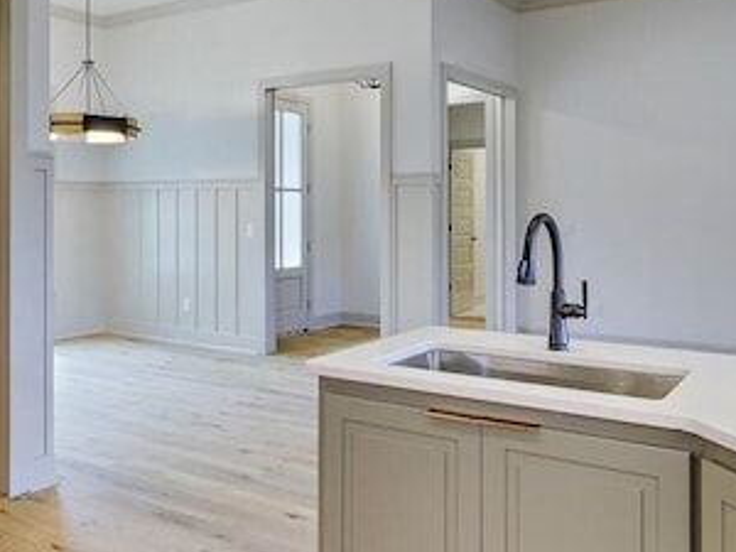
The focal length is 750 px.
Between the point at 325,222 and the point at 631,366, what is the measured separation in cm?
658

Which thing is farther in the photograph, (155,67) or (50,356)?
(155,67)

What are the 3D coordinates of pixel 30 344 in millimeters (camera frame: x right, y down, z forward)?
(-1577, 317, 3408)

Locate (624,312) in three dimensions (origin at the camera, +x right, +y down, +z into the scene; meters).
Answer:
(2.29, 0.32, 6.88)

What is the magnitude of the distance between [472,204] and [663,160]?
14.6 ft

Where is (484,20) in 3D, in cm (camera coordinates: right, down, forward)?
(102, -228, 663)

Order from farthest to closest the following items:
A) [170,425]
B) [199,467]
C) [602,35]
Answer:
[602,35], [170,425], [199,467]

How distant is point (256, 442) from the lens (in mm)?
4252

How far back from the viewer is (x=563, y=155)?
279 inches

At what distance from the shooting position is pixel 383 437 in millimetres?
1836

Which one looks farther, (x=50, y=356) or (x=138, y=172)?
(x=138, y=172)

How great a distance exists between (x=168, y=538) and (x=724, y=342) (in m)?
5.14

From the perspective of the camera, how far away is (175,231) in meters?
7.31

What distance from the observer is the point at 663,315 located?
22.0 ft

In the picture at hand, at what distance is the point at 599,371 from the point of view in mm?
2039

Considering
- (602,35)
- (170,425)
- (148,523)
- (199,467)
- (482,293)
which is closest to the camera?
(148,523)

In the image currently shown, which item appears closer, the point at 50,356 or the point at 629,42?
the point at 50,356

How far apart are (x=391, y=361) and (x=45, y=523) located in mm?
1953

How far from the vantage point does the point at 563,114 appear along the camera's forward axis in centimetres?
706

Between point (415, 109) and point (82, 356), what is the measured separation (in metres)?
3.64

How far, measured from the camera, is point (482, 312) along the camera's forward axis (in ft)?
31.7

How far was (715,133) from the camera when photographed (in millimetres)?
6400

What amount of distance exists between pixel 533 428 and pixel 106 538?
2.09 m
